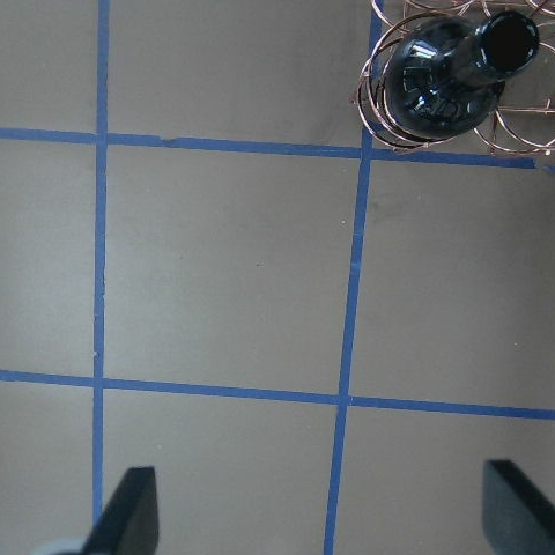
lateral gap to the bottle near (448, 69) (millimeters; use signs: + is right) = 78
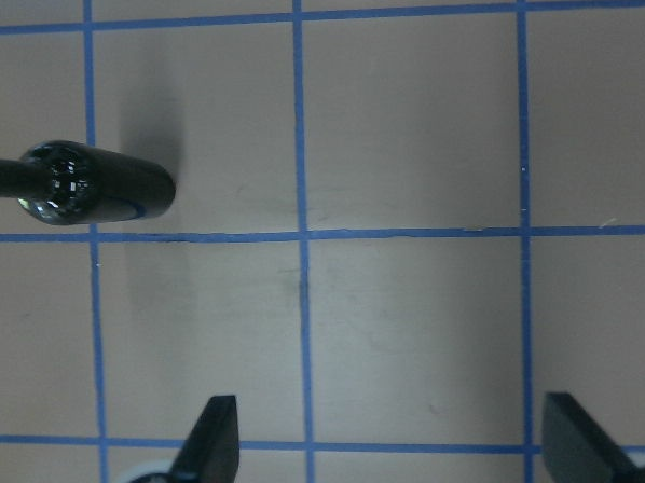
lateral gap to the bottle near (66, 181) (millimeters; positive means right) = -238
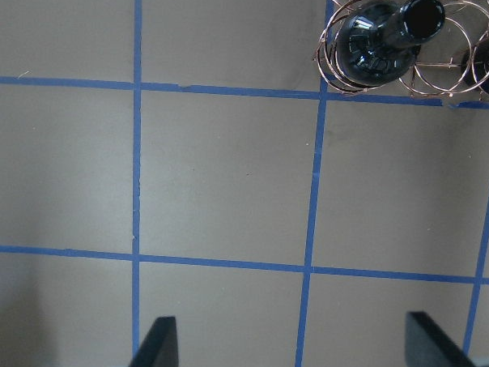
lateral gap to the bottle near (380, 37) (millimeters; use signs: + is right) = 77
